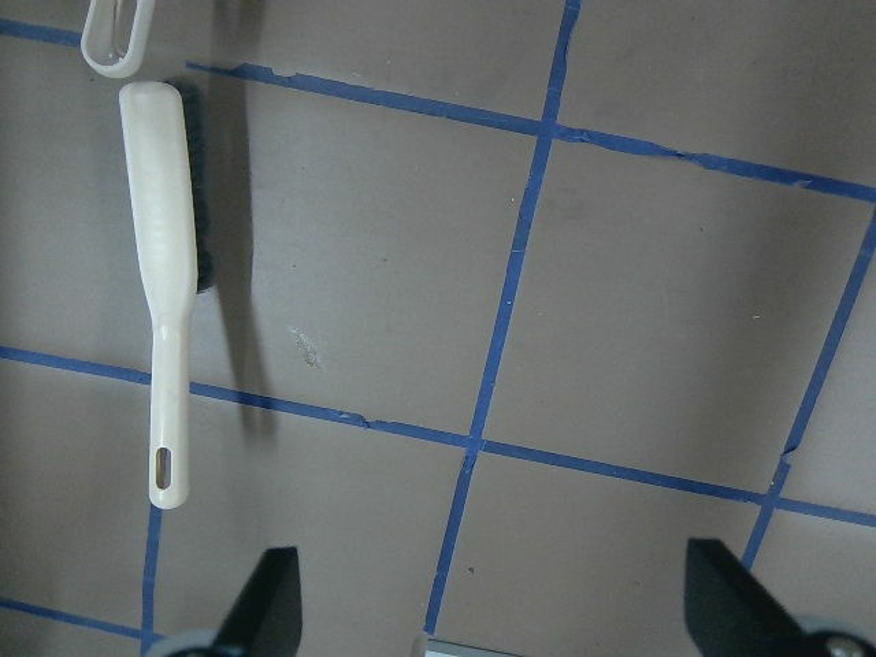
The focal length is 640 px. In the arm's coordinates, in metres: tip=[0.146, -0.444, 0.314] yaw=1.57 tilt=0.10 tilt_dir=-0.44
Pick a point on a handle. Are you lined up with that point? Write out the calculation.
Handle: pixel (169, 411)
Where the gripper would land: (475, 320)
Gap right in the image: about -0.209 m
Gap up in the image: about -0.048 m
Image right, in the arm's axes = (cos(yaw), sin(yaw)) = (cos(1.57), sin(1.57)) = (0.001, 1.000)
Image up, in the arm's axes = (-sin(yaw), cos(yaw)) = (-1.000, 0.001)
Move = gap right * image right + gap up * image up = -0.209 * (0.001, 1.000) + (-0.048) * (-1.000, 0.001) = (0.048, -0.209) m
New position = tip + move = (0.146, -0.444) + (0.048, -0.209) = (0.194, -0.653) m
Distance to move = sqrt(0.048^2 + (-0.209)^2) = 0.214 m
Lined up (within 0.02 m)? 0.214 >= 0.02, so no
